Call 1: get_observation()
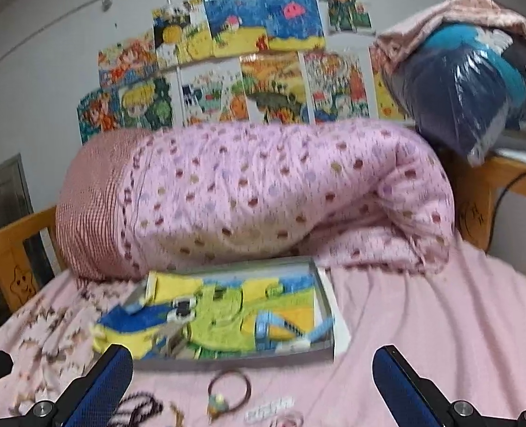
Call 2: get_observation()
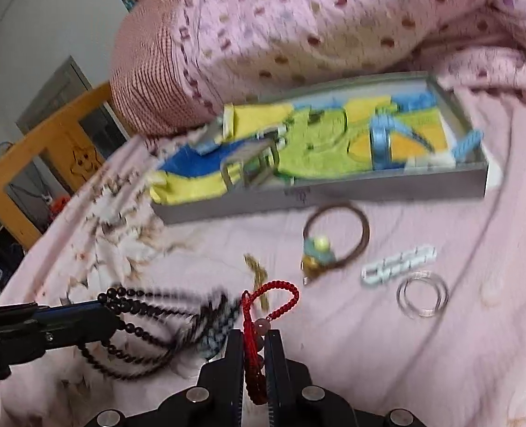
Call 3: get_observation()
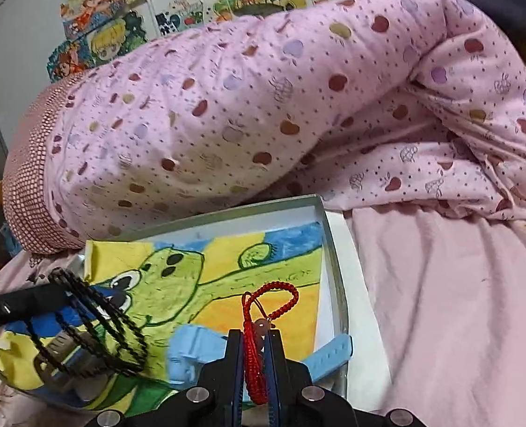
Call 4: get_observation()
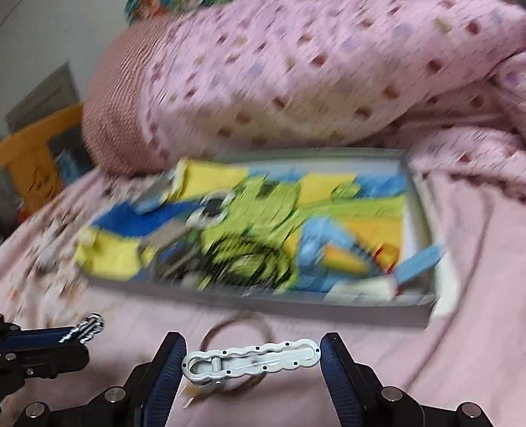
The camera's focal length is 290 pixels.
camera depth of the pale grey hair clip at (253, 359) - 4.1 inches.
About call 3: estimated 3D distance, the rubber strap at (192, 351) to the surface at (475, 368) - 6.5 inches.
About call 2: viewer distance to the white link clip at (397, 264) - 6.8 inches.
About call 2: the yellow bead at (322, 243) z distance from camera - 7.7 inches.
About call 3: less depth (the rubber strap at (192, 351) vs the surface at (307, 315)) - The rubber strap at (192, 351).
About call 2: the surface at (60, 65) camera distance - 46.9 inches.
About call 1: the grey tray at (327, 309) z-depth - 15.3 inches.
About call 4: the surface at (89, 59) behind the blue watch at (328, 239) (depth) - 36.8 inches.
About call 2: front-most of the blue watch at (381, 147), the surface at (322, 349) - The surface at (322, 349).
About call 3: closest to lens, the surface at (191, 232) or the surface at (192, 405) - The surface at (192, 405).
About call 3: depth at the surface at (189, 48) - 13.6 inches.
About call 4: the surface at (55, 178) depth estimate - 22.0 inches.
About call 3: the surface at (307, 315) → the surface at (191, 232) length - 7.8 inches.
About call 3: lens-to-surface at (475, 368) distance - 4.5 inches.
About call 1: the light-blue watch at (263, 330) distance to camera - 13.0 inches.
